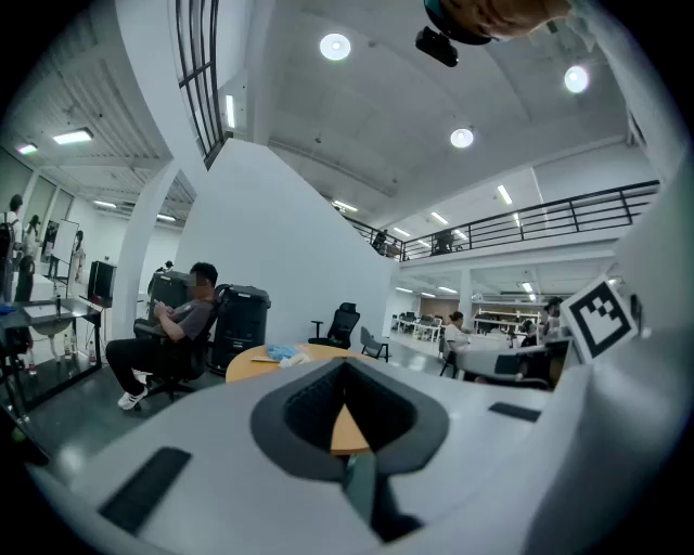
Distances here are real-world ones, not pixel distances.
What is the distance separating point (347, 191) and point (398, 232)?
355.9 centimetres

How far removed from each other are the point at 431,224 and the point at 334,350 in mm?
7872

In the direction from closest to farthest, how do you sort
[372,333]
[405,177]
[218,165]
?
[218,165] → [372,333] → [405,177]

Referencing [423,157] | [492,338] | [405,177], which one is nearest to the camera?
[492,338]

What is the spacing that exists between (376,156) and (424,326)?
6.897 metres

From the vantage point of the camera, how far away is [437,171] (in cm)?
438.0

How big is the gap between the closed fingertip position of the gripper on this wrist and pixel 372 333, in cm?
347.5

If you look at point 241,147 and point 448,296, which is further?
point 448,296

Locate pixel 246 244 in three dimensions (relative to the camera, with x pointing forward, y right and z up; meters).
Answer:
(2.175, -1.479, 0.494)

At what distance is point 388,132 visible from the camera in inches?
144.72

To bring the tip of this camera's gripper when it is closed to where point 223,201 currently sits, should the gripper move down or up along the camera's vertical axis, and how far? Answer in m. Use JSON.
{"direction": "up", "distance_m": 1.219}

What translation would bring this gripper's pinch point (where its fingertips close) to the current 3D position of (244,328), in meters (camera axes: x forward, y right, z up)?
(1.456, -1.117, -0.504)

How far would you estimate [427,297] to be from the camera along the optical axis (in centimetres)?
722.4

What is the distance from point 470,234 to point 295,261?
4459 millimetres

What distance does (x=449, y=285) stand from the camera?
5.853 metres

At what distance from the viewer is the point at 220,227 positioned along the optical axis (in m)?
1.990

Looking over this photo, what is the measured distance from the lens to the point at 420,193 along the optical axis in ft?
17.152

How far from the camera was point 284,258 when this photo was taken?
8.052 feet

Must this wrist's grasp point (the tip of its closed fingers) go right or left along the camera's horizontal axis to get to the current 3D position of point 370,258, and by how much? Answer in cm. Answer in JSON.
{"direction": "right", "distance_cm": 48.0}

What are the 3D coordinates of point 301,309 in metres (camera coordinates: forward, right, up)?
(2.570, -0.726, -0.515)

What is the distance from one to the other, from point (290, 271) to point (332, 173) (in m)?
5.074

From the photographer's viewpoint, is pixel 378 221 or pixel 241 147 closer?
pixel 241 147

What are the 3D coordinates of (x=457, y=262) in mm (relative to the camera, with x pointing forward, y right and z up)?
(3785, 2868, 389)

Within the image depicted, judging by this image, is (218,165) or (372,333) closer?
(218,165)

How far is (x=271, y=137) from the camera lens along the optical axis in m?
4.163

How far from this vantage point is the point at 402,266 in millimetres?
5346

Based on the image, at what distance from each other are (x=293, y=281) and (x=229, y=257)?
1.022m
